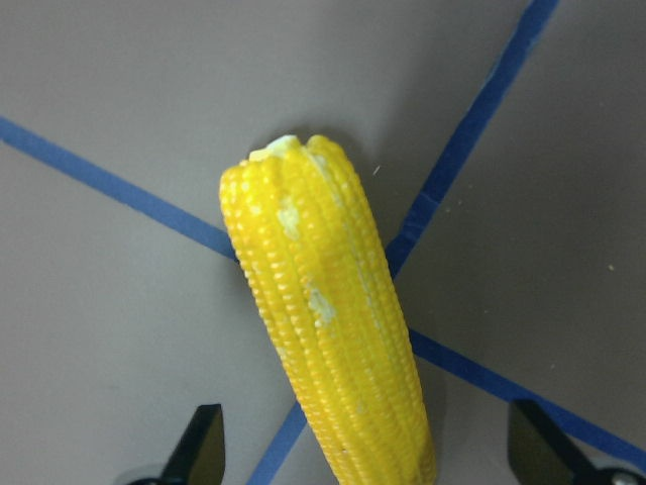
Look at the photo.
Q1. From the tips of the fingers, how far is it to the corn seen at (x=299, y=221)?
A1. about 2.7 inches

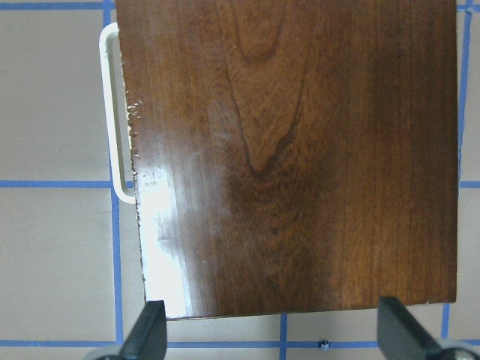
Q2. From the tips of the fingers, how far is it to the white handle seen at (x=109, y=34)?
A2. about 10.9 inches

